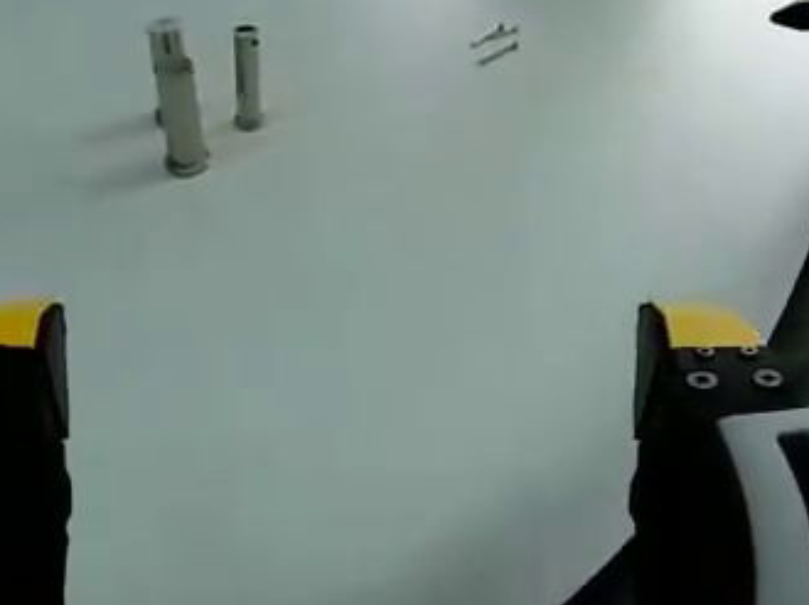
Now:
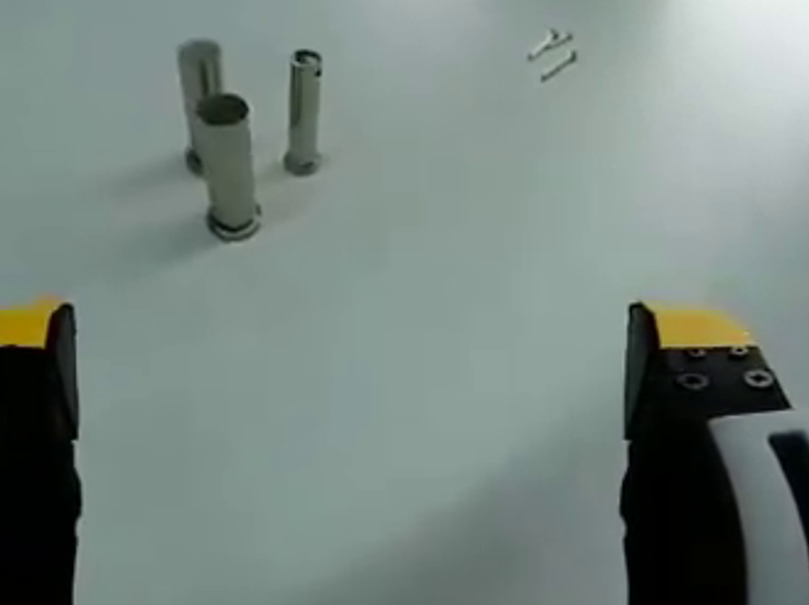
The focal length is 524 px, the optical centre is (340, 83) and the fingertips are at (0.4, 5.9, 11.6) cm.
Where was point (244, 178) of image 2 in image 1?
[191, 125]
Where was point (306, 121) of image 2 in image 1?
[249, 85]
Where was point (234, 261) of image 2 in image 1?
[183, 196]
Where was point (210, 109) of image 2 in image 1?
[163, 66]
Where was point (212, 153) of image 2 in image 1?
[164, 100]
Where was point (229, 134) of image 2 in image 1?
[177, 85]
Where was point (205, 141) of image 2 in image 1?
[158, 90]
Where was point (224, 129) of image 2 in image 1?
[172, 80]
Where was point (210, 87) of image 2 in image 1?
[171, 55]
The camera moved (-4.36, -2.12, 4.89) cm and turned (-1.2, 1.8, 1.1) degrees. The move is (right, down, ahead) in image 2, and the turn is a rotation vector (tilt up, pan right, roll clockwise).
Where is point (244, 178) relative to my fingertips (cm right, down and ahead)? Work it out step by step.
In image 1: (191, 125)
Lens distortion: small
With the camera's turn undone = (191, 125) rotated by (1.2, -1.8, -1.1) degrees = (174, 117)
Parallax in x = 174 - 244 = -70 px
Pixels from centre = 174 - 340 = -166 px
Depth = (focal length × move right - pixels from centre × move ahead) / parallax = (524 × (-4.36) - (-166) × 4.89) / (-70) = (-2284.64 - (-811.74)) / (-70) = -1472.9 / (-70) = 21.0 cm
Right of the camera ≈ -4.0 cm
Down from the camera ≈ 3.9 cm
Offset = (right, down, depth) - fingertips = (-4.0, 3.9, 21.0) - (0.4, 5.9, 11.6) = (-4.4, -2.0, 9.4) cm
Would closing now pinch that exact spot? no
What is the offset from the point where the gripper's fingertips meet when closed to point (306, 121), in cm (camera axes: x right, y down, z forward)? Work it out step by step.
In image 1: (249, 85)
Lens distortion: small
With the camera's turn undone = (249, 85) rotated by (1.2, -1.8, -1.1) degrees = (232, 76)
Parallax in x = 232 - 306 = -74 px
Pixels from centre = 232 - 340 = -108 px
Depth = (focal length × move right - pixels from centre × move ahead) / parallax = (524 × (-4.36) - (-108) × 4.89) / (-74) = (-2284.64 - (-528.12)) / (-74) = -1756.52 / (-74) = 23.7 cm
Right of the camera = (x - centre x) × depth / focal length = (306 - 340) × 23.7 / 524 = -1.5 cm
Down from the camera = (y - centre y) × depth / focal length = (121 - 83) × 23.7 / 524 = 1.7 cm
Offset = (right, down, depth) - fingertips = (-1.5, 1.7, 23.7) - (0.4, 5.9, 11.6) = (-1.9, -4.2, 12.1) cm
Would closing now pinch that exact spot? no
